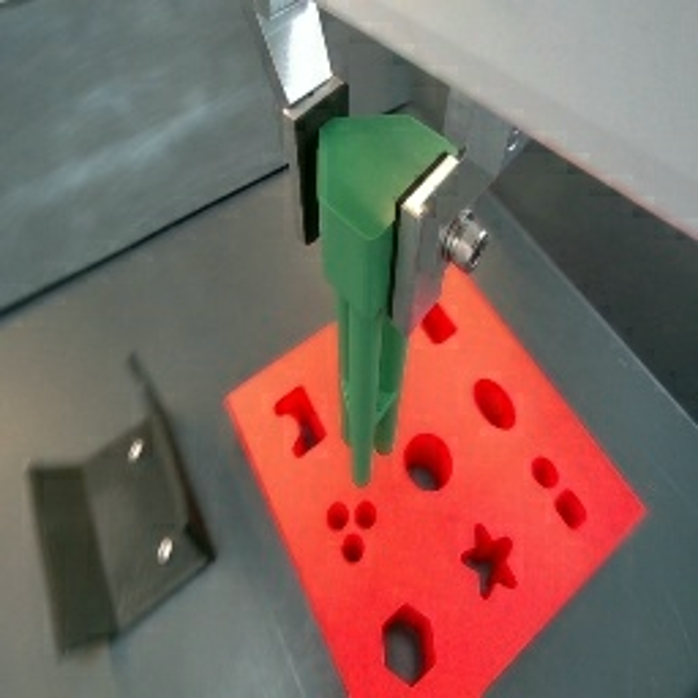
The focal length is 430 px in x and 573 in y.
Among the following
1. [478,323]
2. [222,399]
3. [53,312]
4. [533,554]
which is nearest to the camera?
[533,554]

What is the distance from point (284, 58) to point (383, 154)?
35 millimetres

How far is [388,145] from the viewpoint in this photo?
5.04 inches

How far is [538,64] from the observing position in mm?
65

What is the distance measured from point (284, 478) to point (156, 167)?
1.071ft

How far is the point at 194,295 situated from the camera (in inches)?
17.81

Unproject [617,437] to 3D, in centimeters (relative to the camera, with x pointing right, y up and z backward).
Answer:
(25.0, -6.0, -38.1)

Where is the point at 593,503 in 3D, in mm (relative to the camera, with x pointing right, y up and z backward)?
(183, -84, -306)

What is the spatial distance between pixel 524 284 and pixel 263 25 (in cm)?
40.5

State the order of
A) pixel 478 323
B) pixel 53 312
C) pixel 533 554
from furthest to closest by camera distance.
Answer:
pixel 53 312 → pixel 478 323 → pixel 533 554

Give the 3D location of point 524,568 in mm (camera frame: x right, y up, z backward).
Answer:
(125, -112, -288)

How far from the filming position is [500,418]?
0.36 m

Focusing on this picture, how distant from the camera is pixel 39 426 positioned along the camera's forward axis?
38.9 centimetres

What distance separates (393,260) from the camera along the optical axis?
12.2 centimetres

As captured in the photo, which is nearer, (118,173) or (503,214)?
(118,173)

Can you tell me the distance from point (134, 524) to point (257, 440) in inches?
4.64

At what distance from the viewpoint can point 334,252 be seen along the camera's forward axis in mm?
128

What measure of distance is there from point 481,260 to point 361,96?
0.23 m

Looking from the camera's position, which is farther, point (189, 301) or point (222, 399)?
point (189, 301)

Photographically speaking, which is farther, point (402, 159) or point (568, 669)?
point (568, 669)

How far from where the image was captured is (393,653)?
1.003 ft

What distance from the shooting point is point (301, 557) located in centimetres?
29.2

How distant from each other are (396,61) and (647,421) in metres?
0.43
